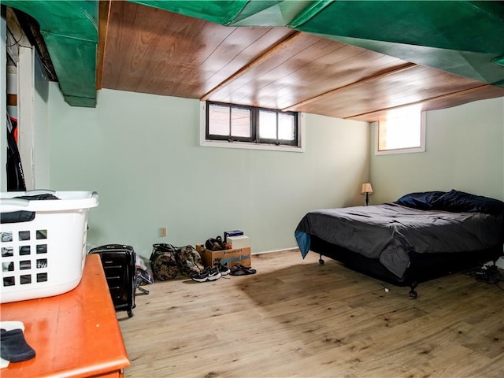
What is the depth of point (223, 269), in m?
3.451
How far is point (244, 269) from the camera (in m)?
3.506
